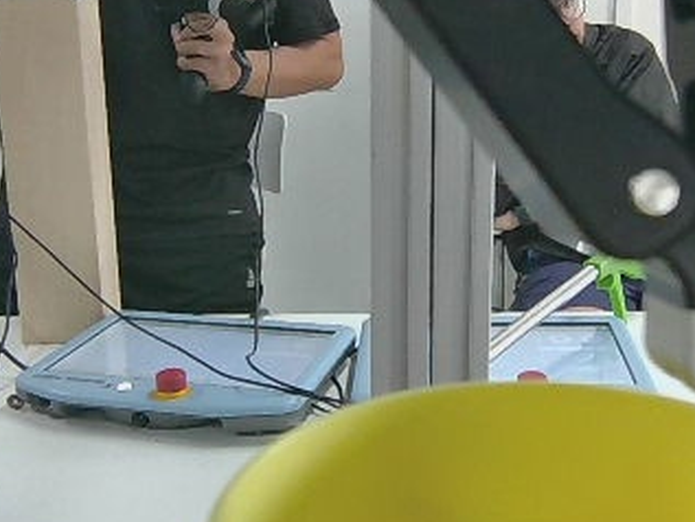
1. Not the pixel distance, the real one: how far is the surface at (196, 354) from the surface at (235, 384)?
9.1 cm
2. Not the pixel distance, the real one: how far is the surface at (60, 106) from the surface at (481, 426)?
105.8 cm
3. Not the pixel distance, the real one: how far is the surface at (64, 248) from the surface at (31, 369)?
17.2 cm
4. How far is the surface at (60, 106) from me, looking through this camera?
113.4 cm
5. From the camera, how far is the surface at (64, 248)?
118.0 cm
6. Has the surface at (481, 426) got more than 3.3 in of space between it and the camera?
Yes
